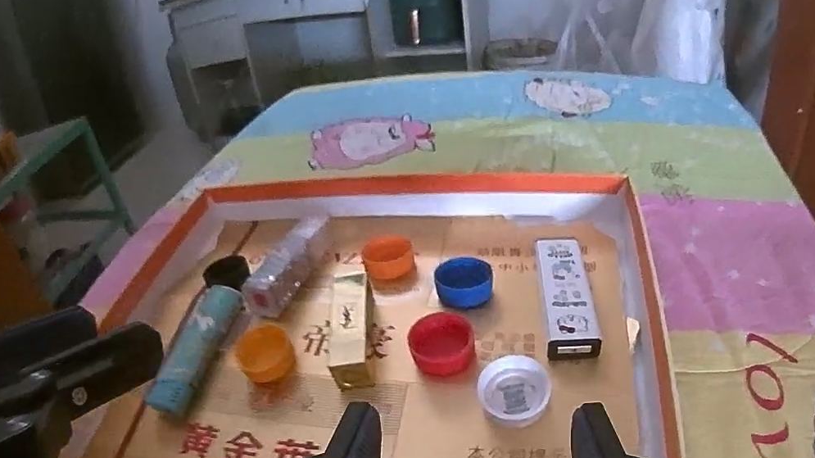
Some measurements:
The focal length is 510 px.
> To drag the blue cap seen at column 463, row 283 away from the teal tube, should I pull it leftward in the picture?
no
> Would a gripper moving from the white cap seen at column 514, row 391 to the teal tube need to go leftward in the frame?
yes
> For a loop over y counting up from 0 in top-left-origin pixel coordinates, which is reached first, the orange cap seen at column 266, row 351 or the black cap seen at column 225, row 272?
the black cap
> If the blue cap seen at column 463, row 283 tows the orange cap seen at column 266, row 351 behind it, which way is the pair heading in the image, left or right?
right
